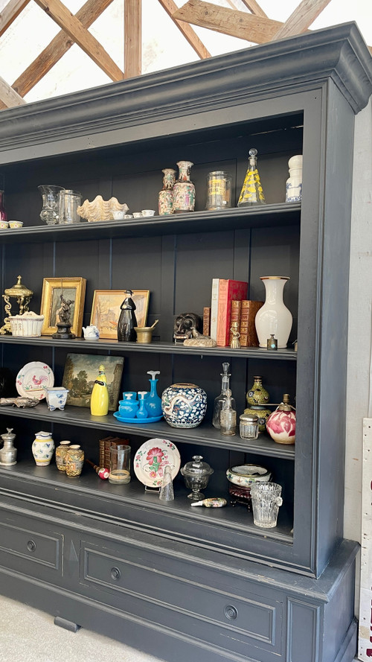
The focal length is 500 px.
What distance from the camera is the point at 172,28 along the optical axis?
288 centimetres

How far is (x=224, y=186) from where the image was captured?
204 centimetres

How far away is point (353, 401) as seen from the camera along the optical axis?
2035 millimetres

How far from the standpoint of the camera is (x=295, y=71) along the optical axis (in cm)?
169

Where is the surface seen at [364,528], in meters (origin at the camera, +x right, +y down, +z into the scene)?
(0.70, 0.77, 1.95)

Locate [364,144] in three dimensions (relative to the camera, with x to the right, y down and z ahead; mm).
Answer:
(716, -748, 2008)

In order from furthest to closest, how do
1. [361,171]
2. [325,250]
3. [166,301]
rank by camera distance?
[166,301] → [361,171] → [325,250]

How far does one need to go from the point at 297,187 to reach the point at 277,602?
1.45 metres

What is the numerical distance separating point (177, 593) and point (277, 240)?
4.78 ft

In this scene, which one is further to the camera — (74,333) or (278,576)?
(74,333)

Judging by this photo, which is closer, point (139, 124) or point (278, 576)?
point (278, 576)

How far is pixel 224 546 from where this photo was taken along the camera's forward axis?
186 centimetres

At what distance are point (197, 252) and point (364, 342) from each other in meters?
0.84

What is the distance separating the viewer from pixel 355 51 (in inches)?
64.7

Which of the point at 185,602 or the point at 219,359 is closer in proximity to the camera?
the point at 185,602

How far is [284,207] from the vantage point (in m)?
1.77

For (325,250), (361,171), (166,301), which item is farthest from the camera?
(166,301)

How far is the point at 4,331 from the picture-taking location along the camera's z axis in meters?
2.78

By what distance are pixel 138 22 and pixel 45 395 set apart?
2116mm

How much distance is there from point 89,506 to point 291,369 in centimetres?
107

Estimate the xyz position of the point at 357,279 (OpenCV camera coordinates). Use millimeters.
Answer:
(694, -208, 2021)

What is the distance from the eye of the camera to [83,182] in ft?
8.71

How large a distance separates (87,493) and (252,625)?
0.88 metres
